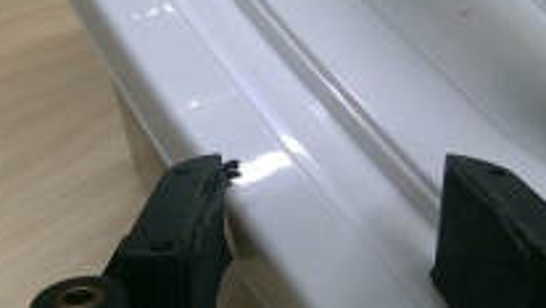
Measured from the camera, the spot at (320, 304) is 9.3 cm away.
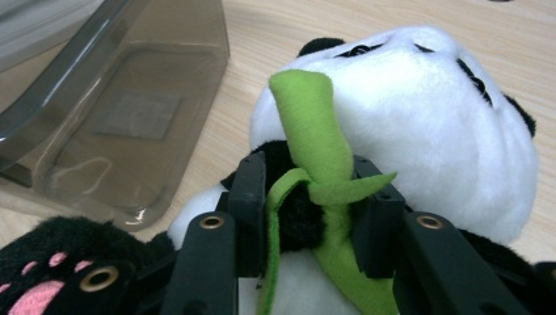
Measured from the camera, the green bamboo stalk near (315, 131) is 8.6 cm away.
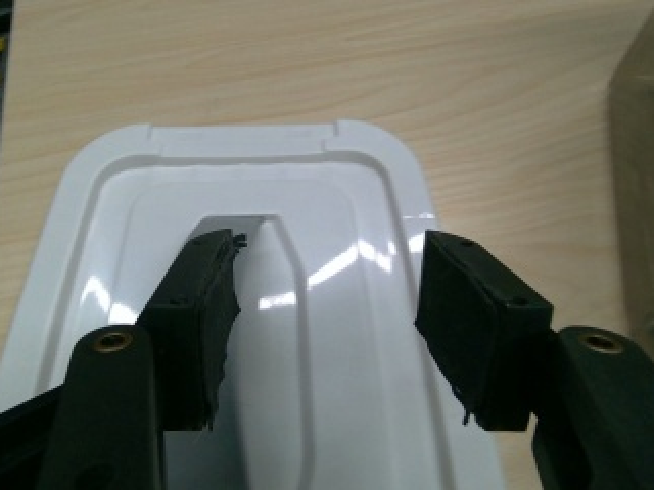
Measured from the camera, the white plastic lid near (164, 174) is 21.2 cm away.
